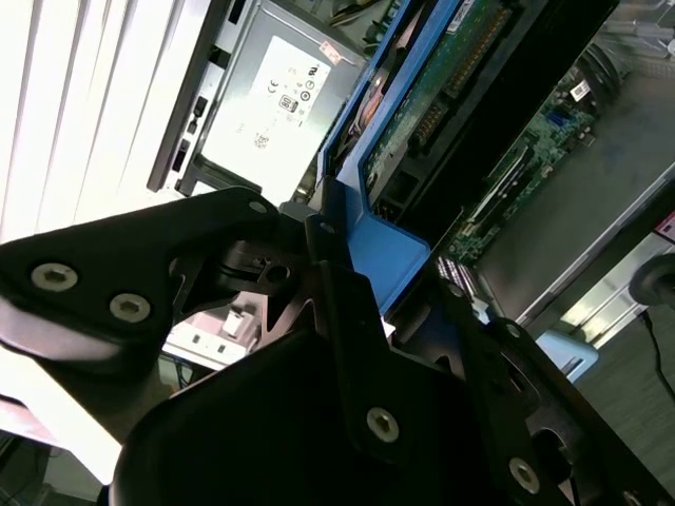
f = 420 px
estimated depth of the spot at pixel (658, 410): 1999 millimeters.
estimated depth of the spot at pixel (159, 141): 293 millimeters.
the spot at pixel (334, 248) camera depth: 108 millimeters.
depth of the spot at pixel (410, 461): 68 millimeters.
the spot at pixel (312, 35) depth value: 270 millimeters.
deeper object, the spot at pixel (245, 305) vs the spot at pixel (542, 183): The spot at pixel (245, 305).
